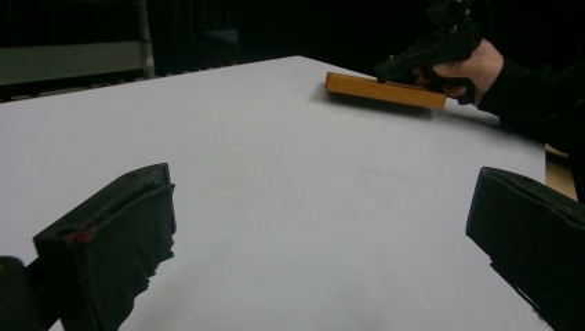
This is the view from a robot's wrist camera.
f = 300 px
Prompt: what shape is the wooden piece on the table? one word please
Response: rectangular

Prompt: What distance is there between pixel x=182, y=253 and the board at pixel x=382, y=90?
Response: 35.3 cm

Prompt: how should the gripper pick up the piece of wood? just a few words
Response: grip it across its narrow sides

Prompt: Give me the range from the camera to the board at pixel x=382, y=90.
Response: 42.5 cm

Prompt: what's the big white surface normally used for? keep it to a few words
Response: putting things on to work

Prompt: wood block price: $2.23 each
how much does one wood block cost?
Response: one wood block costs $2.23.

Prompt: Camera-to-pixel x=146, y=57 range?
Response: 151.9 cm

